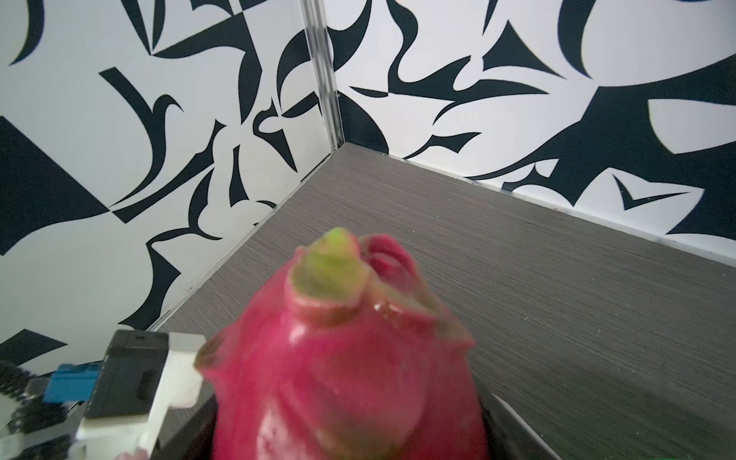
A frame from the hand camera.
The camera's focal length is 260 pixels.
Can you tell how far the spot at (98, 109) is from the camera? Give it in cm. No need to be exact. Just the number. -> 33
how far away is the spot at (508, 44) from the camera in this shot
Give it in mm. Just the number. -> 382
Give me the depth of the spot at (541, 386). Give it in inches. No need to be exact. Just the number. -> 12
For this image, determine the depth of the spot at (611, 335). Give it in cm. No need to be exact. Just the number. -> 33
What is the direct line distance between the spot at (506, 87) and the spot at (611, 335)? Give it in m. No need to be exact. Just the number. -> 0.36
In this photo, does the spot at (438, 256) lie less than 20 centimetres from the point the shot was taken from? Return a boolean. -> false
